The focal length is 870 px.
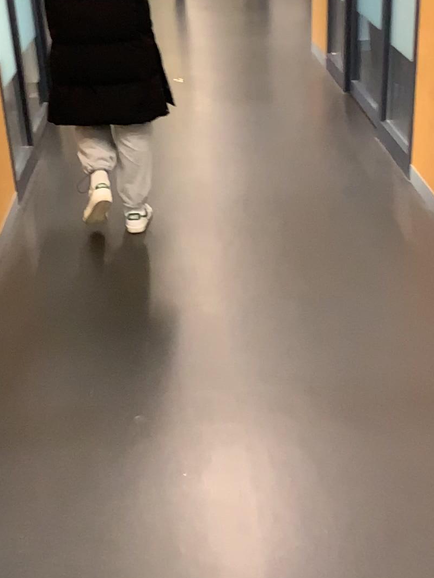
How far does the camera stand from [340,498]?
2161 millimetres

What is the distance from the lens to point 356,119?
4.87 meters

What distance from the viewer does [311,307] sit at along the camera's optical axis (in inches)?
119

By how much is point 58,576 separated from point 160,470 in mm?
416

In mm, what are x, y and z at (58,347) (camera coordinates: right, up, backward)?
(-522, -194, -2852)

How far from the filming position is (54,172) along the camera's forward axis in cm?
435

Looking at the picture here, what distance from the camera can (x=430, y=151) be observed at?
3.72m

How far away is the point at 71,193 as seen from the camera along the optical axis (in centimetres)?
408

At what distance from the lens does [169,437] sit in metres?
2.41

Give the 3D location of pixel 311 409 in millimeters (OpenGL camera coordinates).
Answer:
(265, -337, -2497)

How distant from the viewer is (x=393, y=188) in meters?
3.94

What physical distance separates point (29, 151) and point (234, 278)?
1.87 metres

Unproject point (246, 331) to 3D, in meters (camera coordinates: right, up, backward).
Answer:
(0.10, -0.14, -2.89)

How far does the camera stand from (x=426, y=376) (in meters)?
2.62

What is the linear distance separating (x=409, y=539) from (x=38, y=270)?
6.09ft
